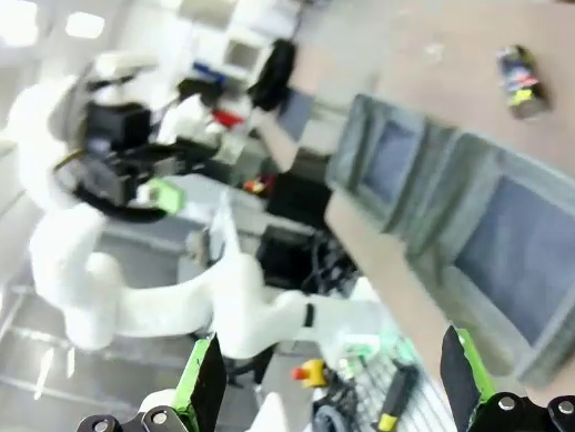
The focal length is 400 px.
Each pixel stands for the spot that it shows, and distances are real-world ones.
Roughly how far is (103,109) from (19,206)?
356.7 centimetres

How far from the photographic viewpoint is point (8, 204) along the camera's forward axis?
290.0 cm

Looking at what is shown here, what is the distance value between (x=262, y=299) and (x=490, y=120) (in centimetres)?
58.1

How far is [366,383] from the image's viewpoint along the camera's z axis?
2.972 ft

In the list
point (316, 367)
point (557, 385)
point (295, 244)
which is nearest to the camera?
point (557, 385)

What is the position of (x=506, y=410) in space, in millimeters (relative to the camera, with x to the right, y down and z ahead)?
(60, 53, 91)

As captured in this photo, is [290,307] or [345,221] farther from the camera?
[345,221]

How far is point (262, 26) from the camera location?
17.975 ft

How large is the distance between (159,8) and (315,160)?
14.168 ft

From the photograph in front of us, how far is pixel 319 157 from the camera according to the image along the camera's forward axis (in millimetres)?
2200

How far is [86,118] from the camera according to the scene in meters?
0.401

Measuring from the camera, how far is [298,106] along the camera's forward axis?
6.476ft

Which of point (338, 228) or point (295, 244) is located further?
point (295, 244)

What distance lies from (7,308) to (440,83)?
12.533 feet

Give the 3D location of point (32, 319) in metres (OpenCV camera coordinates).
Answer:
(-2.324, 0.905, 3.117)

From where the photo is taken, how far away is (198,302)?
2.709 ft

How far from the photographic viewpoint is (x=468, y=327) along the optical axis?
484 millimetres
